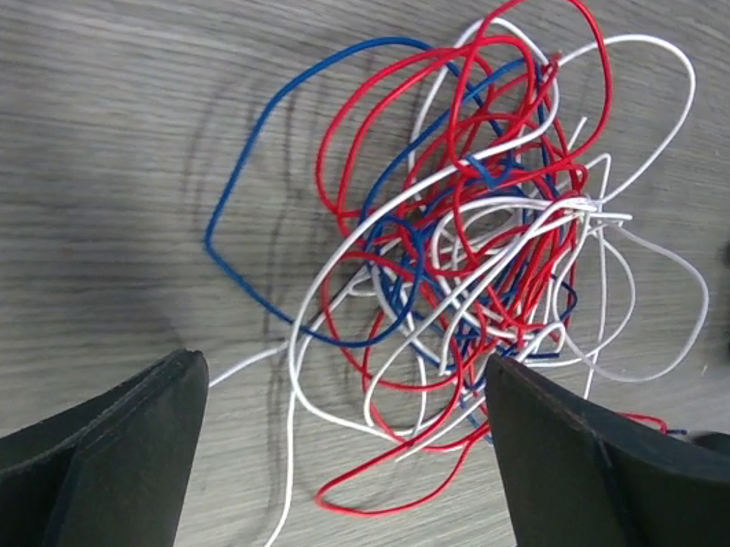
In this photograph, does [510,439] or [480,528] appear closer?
[510,439]

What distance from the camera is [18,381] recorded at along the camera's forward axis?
133mm

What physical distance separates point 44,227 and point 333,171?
0.08 m

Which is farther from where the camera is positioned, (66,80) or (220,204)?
(220,204)

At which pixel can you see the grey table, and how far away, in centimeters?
[55, 128], 12.1 centimeters

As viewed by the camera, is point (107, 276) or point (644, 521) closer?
point (644, 521)

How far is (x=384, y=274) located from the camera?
6.65 inches

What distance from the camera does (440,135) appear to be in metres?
0.18

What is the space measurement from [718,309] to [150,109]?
0.37 metres

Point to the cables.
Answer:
(466,252)

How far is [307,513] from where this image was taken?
0.20 metres

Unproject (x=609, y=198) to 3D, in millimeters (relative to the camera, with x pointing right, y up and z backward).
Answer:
(109, 33, -242)

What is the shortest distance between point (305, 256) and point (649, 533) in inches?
4.76

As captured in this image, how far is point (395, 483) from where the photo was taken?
22.7cm

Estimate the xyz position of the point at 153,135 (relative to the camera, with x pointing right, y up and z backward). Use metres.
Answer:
(-0.052, 0.034, -0.134)

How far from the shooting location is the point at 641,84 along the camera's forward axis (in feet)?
0.78

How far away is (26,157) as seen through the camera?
12.0cm

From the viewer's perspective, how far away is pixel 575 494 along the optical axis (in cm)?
9.0

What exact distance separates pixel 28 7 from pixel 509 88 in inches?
5.52
